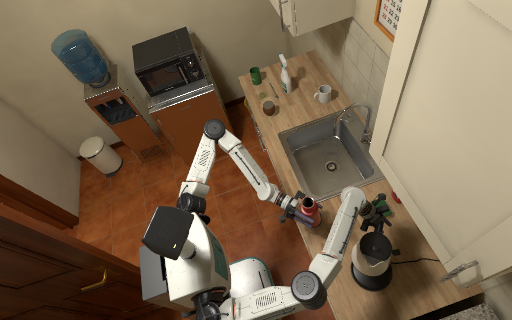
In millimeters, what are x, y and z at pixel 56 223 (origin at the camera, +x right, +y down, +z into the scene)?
(-1859, 592, 2811)

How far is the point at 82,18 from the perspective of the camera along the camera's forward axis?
2249 millimetres

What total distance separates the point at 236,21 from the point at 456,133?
2378 millimetres

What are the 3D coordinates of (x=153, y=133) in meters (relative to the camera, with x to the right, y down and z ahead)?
(-0.975, -0.252, 2.870)

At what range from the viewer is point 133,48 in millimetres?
2369

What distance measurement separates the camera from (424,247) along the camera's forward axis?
1414 millimetres

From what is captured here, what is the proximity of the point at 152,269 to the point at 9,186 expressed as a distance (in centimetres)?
183.8

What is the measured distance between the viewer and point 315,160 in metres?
1.968

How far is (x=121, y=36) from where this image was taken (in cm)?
243.6

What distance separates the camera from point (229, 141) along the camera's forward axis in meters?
1.438

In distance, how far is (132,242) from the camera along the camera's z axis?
8.925 ft

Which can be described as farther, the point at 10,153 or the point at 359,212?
the point at 10,153

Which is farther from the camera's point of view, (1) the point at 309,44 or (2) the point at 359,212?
(1) the point at 309,44

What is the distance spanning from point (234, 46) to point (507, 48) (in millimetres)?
2587

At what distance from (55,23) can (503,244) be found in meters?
2.808

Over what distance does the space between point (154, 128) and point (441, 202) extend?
8.606 feet

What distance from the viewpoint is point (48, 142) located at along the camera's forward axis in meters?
2.941

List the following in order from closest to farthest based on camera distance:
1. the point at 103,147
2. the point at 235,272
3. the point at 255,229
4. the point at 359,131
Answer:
the point at 359,131
the point at 235,272
the point at 255,229
the point at 103,147

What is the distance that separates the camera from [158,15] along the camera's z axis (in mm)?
2392

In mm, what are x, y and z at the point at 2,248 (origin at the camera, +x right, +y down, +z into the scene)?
(-922, 322, 1098)

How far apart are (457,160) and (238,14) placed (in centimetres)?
236.7

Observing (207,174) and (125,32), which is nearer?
(207,174)

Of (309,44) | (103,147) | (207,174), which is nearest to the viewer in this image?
(207,174)
